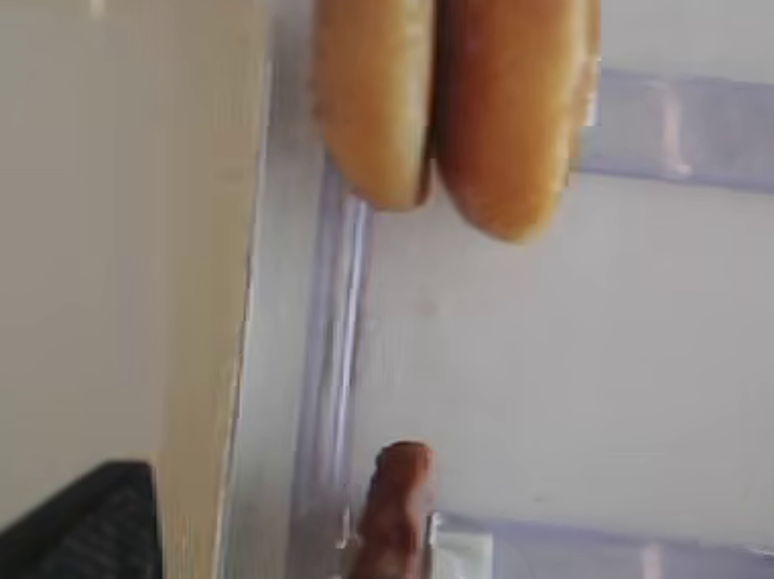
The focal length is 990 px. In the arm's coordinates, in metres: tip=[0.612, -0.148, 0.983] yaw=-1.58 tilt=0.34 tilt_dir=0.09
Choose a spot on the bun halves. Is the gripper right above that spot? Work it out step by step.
Bun halves: at (449, 49)
Spot straight below the gripper: (490, 375)
Error right in the image: about -0.010 m
Error up in the image: about 0.084 m
Image right, in the arm's axes = (cos(yaw), sin(yaw)) = (cos(-1.58), sin(-1.58)) = (-0.009, -1.000)
Image up, in the arm's axes = (-sin(yaw), cos(yaw)) = (1.000, -0.009)
Move = error right * image right + error up * image up = -0.010 * (-0.009, -1.000) + 0.084 * (1.000, -0.009) = (0.084, 0.009) m
Target = tip + move = (0.612, -0.148) + (0.084, 0.009) = (0.696, -0.139) m
Length of the move = sqrt(0.084^2 + 0.009^2) = 0.084 m
Lined up (within 0.02 m)? 0.084 >= 0.02, so no
